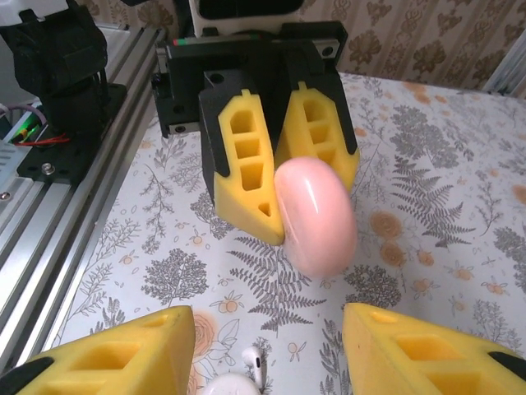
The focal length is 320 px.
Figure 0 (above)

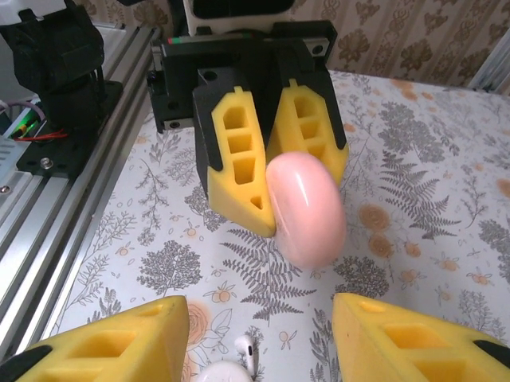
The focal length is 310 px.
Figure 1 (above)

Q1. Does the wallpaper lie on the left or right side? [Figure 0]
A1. Right.

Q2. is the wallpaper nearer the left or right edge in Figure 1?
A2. Right.

